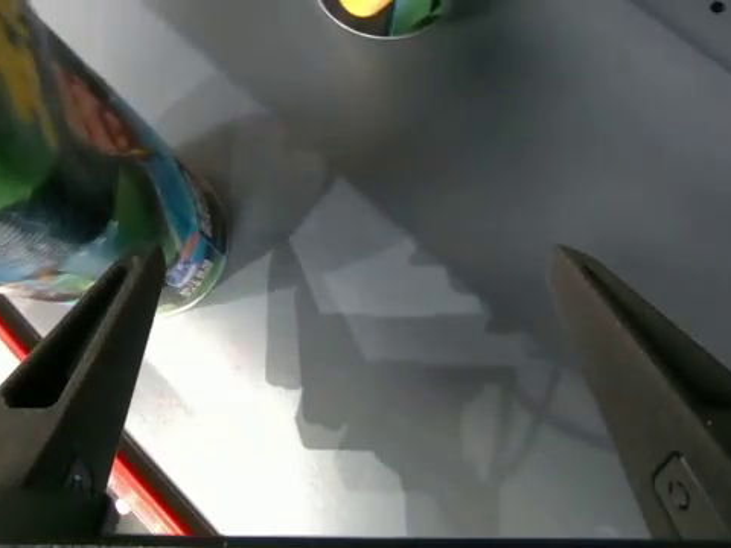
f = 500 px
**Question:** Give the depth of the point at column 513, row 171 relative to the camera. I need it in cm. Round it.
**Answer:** About 24 cm.

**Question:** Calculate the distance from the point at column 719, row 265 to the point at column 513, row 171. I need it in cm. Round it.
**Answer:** About 10 cm apart.

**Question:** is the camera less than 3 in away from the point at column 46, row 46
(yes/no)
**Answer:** No.

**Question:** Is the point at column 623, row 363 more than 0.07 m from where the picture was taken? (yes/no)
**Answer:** Yes.

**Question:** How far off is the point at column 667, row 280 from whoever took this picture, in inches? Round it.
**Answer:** Close to 9 in.

